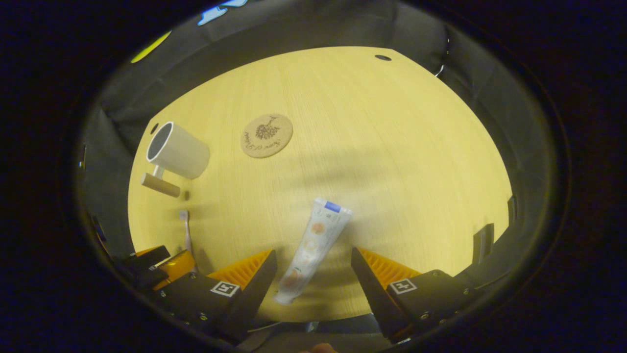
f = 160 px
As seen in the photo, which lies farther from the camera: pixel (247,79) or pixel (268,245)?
pixel (247,79)

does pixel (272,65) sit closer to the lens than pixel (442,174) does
no

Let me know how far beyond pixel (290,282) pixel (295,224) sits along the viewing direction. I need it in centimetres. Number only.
5

